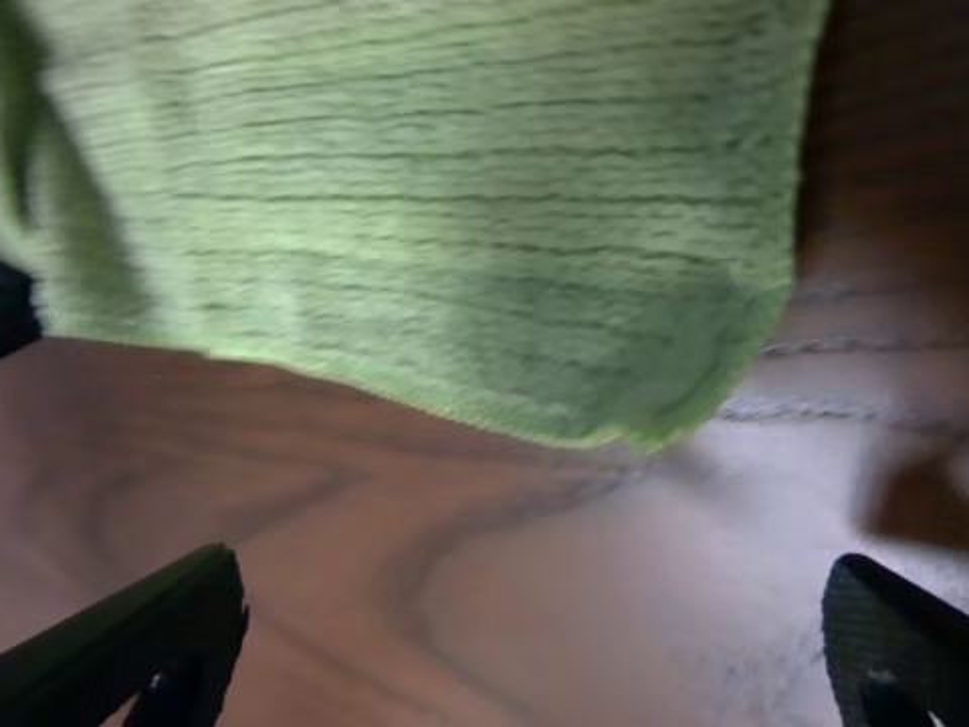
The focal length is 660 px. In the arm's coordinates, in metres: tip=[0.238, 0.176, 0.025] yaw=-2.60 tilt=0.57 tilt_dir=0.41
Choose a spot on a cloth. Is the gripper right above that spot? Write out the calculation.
Cloth: at (433, 200)
Going straight down, the gripper lands at: (633, 487)
Offset right in the image ≈ -0.047 m
Offset up in the image ≈ 0.050 m
Image right, in the arm's axes = (cos(yaw), sin(yaw)) = (cos(-2.60), sin(-2.60)) = (-0.857, -0.516)
Image up, in the arm's axes = (-sin(yaw), cos(yaw)) = (0.516, -0.857)
Move = offset right · image right + offset up · image up = -0.047 · (-0.857, -0.516) + 0.050 · (0.516, -0.857) = (0.066, -0.019) m
New position = tip + move = (0.238, 0.176) + (0.066, -0.019) = (0.304, 0.157) m
Distance to move = √(0.066² + (-0.019)²) = 0.069 m
Lined up (within 0.02 m)? 0.069 ≥ 0.02, so no
